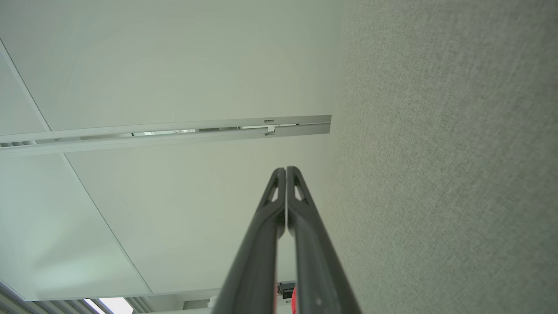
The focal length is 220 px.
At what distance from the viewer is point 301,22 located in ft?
2.02

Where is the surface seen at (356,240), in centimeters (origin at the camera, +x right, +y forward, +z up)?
(11.2, 30.4, -12.0)

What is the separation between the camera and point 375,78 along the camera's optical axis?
9.48 inches

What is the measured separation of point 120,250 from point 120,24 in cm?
103.3

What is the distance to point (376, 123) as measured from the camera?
24.0 centimetres

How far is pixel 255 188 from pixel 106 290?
3.866 feet

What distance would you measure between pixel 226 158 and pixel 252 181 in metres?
0.15

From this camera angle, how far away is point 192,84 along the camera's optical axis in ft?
2.26

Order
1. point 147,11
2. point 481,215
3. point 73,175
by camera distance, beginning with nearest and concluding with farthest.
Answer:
point 481,215 < point 147,11 < point 73,175

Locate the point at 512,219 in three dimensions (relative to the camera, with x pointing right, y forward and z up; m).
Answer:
(0.127, 0.110, -0.034)

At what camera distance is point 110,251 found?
3.469 ft

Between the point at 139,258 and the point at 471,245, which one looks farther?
the point at 139,258

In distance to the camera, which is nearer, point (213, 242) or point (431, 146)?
point (431, 146)

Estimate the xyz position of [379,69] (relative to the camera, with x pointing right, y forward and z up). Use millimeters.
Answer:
(110, 231, 95)

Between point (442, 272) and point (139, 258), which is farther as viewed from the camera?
point (139, 258)

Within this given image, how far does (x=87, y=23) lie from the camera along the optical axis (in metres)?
0.58

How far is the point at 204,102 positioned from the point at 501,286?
758 millimetres

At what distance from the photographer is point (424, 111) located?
6.65 inches

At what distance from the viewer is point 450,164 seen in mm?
147

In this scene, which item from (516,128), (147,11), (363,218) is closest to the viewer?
(516,128)

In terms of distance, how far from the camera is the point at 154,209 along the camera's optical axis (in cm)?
94.7

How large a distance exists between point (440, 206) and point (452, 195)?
0.60 inches
